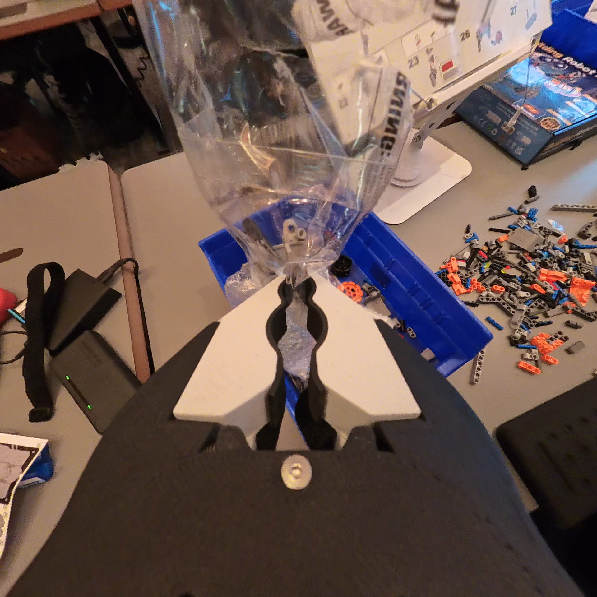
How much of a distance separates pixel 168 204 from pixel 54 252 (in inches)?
7.72

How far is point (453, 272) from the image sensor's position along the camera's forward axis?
0.395m

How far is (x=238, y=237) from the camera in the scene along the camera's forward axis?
119 mm

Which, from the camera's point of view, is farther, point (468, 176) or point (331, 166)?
point (468, 176)

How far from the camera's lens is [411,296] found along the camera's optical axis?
32.8 centimetres

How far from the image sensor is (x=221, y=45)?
8.0cm

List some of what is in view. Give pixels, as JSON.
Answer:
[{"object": "orange gear", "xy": [350, 290]}, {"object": "black wheel", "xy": [342, 266]}]

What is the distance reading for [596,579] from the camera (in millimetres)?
270

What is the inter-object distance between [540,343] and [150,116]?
221.8cm

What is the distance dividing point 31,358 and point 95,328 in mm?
70

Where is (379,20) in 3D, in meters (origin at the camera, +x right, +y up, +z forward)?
(0.082, 0.279, 0.252)

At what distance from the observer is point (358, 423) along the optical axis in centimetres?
6.4

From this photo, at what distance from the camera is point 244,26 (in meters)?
0.079

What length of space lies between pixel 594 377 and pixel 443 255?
242 millimetres

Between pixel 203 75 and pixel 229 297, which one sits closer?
pixel 203 75

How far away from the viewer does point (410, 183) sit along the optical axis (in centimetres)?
46.4

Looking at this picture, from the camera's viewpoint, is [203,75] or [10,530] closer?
[203,75]

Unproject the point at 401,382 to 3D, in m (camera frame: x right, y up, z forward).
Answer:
(0.029, -0.024, 0.072)
